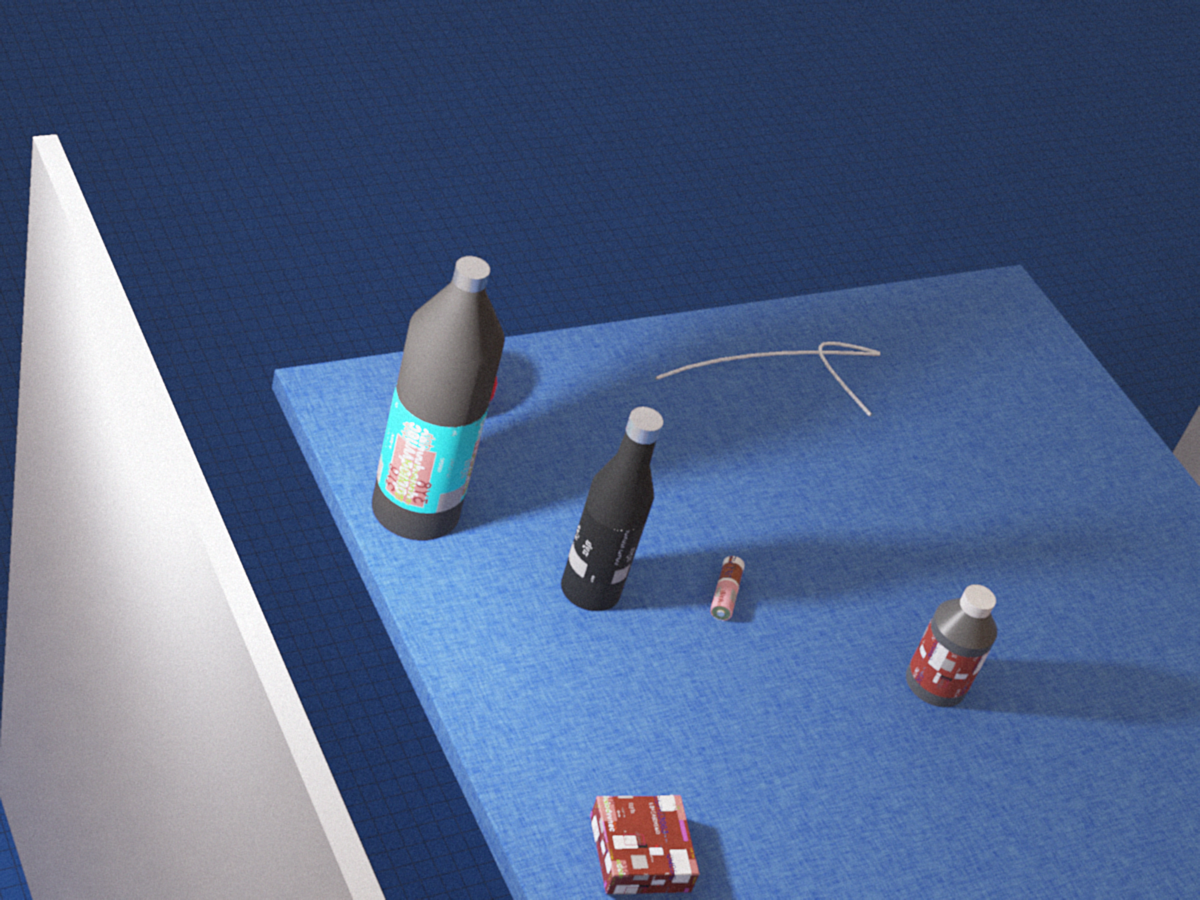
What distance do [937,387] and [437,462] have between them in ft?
2.226

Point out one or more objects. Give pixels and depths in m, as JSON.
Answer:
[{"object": "battery", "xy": [727, 588], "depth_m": 2.128}]

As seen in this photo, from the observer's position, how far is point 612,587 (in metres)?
2.076

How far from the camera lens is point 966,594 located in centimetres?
204.2

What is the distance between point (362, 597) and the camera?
9.512ft

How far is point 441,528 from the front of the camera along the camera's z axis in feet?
6.919

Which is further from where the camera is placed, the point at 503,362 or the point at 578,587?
the point at 503,362

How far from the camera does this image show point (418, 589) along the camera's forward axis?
2.066 meters

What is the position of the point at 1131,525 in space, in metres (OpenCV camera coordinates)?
(0.574, 0.081, 2.359)

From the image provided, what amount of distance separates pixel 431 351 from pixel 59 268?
331 mm

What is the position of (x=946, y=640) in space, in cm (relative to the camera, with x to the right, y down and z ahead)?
(32.6, 17.9, 205.3)

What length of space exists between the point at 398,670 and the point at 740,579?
800mm

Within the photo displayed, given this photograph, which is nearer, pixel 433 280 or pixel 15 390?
pixel 15 390

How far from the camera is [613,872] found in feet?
6.069

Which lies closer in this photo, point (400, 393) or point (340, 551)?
point (400, 393)

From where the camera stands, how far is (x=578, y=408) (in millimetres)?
2295

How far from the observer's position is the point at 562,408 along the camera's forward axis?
2.289m

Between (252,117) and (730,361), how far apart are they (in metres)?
1.445
